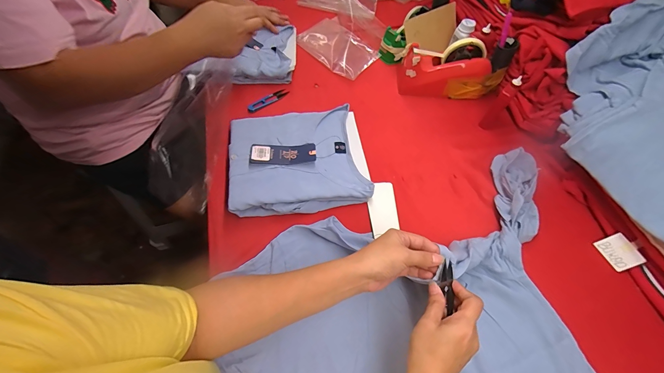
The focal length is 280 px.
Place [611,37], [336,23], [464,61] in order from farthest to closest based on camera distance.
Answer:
[336,23] → [464,61] → [611,37]

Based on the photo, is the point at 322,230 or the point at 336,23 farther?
the point at 336,23

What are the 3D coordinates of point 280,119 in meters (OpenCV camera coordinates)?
(-0.105, -0.136, 0.572)

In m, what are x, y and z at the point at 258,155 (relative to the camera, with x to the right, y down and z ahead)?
(-0.135, -0.058, 0.516)

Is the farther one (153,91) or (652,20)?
(153,91)

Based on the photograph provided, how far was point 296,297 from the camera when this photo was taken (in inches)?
13.10

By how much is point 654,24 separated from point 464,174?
14.47 inches

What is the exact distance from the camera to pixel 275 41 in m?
0.727

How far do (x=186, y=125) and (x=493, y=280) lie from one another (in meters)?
0.647

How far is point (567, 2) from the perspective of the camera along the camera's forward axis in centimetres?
47.1

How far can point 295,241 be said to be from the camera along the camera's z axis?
1.570ft

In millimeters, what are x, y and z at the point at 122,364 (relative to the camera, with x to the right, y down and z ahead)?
(-149, 126, 199)

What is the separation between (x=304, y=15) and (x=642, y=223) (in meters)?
0.869

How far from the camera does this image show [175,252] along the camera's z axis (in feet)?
4.200

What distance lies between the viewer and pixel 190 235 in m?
1.248

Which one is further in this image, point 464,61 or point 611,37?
point 464,61

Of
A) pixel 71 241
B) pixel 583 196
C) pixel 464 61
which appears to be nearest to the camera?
pixel 583 196

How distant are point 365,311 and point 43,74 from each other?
0.622m

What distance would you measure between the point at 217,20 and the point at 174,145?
0.259 metres

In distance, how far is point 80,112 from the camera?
0.570m

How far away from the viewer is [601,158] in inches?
17.62

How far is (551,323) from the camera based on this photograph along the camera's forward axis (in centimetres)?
42.3

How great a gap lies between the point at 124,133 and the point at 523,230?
2.807ft
